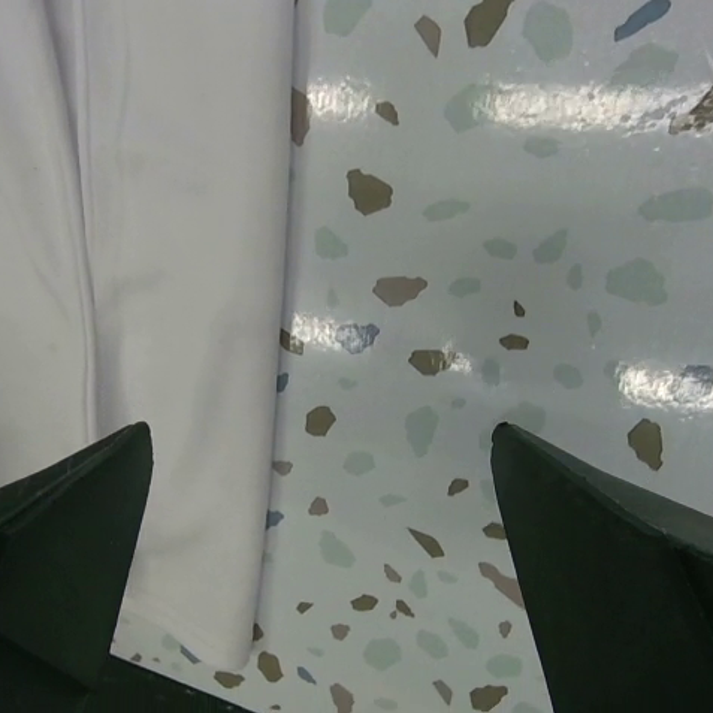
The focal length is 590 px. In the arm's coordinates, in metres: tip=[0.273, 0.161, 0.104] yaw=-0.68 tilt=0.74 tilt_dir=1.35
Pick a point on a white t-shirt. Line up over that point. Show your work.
White t-shirt: pixel (135, 224)
Going straight down, the gripper lands at: (410, 362)
Gap right in the picture ≈ -0.126 m
Gap up in the picture ≈ 0.054 m
Picture right, in the arm's axes = (cos(yaw), sin(yaw)) = (cos(-0.68), sin(-0.68)) = (0.778, -0.629)
Picture up, in the arm's axes = (-sin(yaw), cos(yaw)) = (0.629, 0.778)
Move = gap right · picture right + gap up · picture up = -0.126 · (0.778, -0.629) + 0.054 · (0.629, 0.778) = (-0.064, 0.121) m
Target = tip + move = (0.273, 0.161) + (-0.064, 0.121) = (0.209, 0.282) m
Distance to move = √((-0.064)² + 0.121²) = 0.137 m
Lined up already (within 0.02 m)? 0.137 ≥ 0.02, so no
